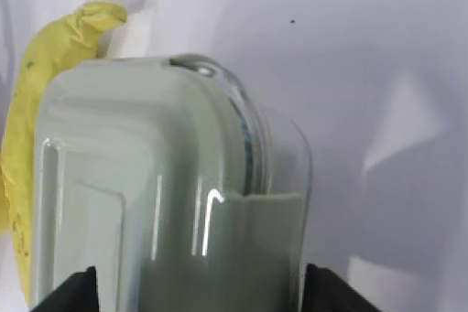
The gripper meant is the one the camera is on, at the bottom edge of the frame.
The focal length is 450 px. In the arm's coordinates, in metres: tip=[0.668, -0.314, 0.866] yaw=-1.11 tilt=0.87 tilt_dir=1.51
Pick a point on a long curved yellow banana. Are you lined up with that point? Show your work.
Long curved yellow banana: at (65, 43)
Where the gripper would land if lowered straight down: (198, 297)
Offset right in the picture ≈ -0.121 m
Offset up in the picture ≈ 0.101 m
Picture right, in the arm's axes = (cos(yaw), sin(yaw)) = (cos(-1.11), sin(-1.11)) = (0.445, -0.896)
Picture up, in the arm's axes = (-sin(yaw), cos(yaw)) = (0.896, 0.445)
Move = offset right × picture right + offset up × picture up = -0.121 × (0.445, -0.896) + 0.101 × (0.896, 0.445) = (0.037, 0.153) m
New position = tip + move = (0.668, -0.314) + (0.037, 0.153) = (0.705, -0.161) m
Distance to move = √(0.037² + 0.153²) = 0.157 m
Lined up (within 0.02 m)? 0.157 ≥ 0.02, so no
